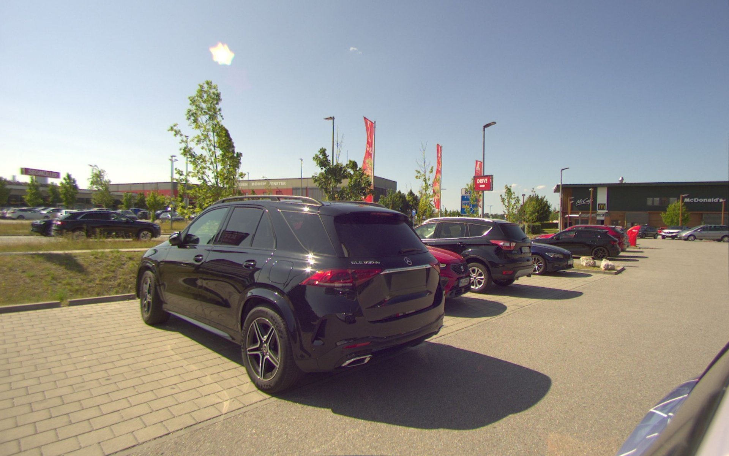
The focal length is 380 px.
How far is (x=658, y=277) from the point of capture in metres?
11.6

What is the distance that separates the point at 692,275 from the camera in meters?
12.2

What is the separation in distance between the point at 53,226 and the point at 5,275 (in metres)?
9.74

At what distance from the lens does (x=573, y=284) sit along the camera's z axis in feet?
33.1

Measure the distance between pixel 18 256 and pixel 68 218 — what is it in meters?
8.21

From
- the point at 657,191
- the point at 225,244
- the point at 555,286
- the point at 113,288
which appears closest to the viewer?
the point at 225,244

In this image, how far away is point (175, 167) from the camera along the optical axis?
12371 mm

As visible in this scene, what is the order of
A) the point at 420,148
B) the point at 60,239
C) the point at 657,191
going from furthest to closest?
1. the point at 657,191
2. the point at 420,148
3. the point at 60,239

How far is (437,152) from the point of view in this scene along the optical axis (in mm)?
23621

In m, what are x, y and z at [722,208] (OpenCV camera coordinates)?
(65.02, -2.56, 67.57)

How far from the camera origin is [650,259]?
17516 mm

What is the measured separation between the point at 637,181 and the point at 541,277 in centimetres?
7707

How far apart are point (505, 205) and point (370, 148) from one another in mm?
18615

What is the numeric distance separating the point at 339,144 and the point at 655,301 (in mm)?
11844

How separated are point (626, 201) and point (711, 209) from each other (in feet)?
41.1

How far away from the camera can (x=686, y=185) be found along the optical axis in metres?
69.7

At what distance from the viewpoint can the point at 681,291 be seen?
914 centimetres

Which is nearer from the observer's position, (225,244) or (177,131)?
(225,244)

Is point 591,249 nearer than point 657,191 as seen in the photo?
Yes

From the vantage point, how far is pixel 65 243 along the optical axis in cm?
1588

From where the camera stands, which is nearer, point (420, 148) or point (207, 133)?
point (207, 133)

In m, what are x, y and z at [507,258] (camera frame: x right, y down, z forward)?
(3.23, 0.74, 8.27)

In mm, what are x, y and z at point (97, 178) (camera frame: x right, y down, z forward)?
(-23749, -3899, 34185)
